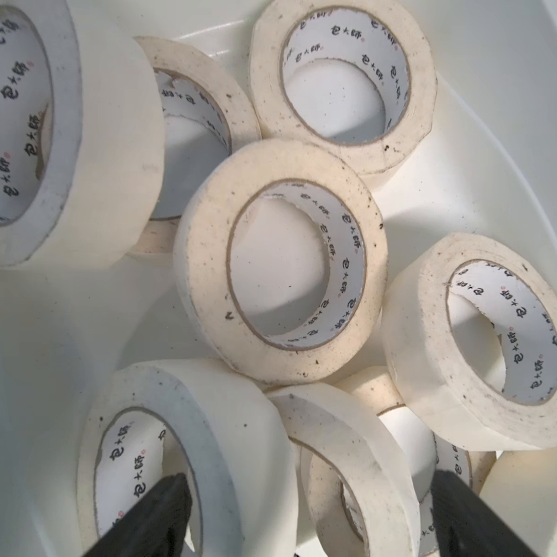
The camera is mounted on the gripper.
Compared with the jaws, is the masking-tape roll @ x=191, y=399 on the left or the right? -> left
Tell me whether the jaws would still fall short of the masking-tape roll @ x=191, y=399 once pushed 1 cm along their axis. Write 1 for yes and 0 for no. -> 1
